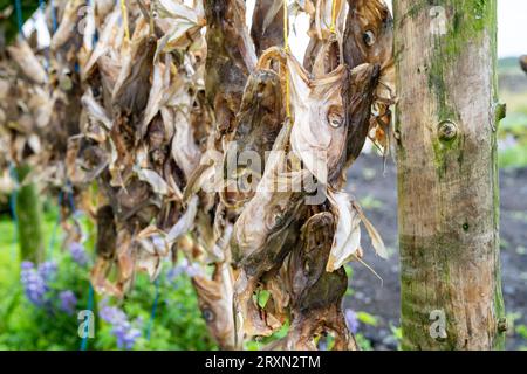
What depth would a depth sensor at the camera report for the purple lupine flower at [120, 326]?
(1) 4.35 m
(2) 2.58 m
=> 2
